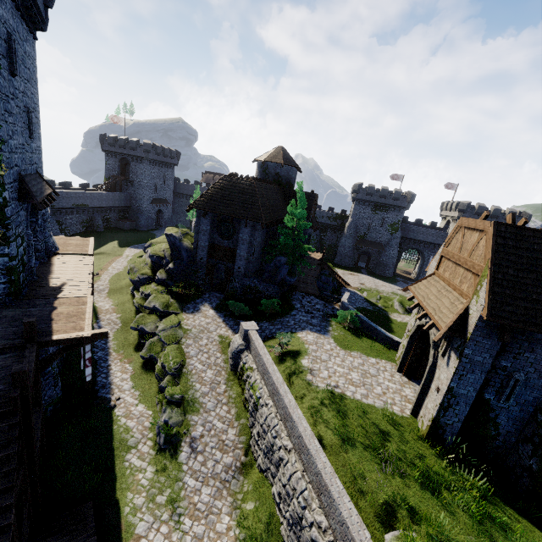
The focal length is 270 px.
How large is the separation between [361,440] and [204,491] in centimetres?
728

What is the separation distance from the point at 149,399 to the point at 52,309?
24.3ft

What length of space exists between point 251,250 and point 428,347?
1519 centimetres

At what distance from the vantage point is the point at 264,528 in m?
10.6

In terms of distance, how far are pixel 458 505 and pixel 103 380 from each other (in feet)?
60.5

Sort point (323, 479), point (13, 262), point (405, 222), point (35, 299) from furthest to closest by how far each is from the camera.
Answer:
point (405, 222), point (35, 299), point (13, 262), point (323, 479)

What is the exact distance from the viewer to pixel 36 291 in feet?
46.8

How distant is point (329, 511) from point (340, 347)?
9.41m

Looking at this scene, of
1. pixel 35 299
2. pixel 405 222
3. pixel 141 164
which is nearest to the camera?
pixel 35 299

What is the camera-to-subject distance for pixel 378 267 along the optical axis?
5734cm

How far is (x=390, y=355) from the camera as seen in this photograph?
17.5m

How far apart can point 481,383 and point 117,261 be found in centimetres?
3899

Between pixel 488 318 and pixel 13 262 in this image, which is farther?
pixel 13 262

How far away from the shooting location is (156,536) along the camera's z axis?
405 inches

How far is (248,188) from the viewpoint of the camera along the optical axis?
78.6 feet

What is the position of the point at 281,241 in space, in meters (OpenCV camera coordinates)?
(0.98, -2.70, 25.05)

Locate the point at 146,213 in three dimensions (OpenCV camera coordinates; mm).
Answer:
(-26273, -12023, 57000)

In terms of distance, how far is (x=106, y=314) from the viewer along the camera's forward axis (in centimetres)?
2352

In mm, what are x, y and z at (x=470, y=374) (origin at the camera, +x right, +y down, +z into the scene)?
(7469, 3885, 10148)

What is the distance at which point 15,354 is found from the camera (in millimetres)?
9781

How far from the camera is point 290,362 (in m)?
15.7

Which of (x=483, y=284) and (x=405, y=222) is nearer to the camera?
(x=483, y=284)

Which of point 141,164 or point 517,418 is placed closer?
point 517,418
